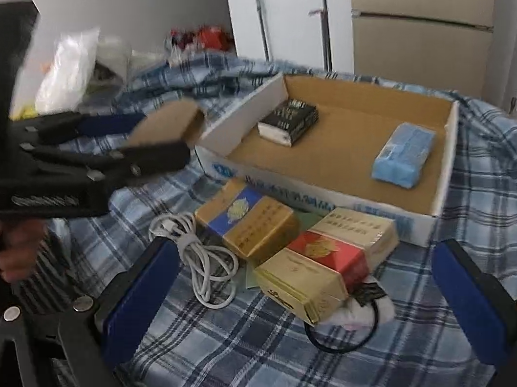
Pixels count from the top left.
1. Does the blue soft pack stretch wider than 1 inch?
A. Yes
B. No
A. Yes
2. Looking at this photo, what's the depth of the blue plaid cloth?
A. 6 inches
B. 38 inches
C. 11 inches
D. 21 inches
A. 6 inches
3. Checking: how far is the blue plaid cloth at 234,381 from the blue soft pack at 400,163?
A. 4 inches
B. 19 inches
C. 9 inches
C. 9 inches
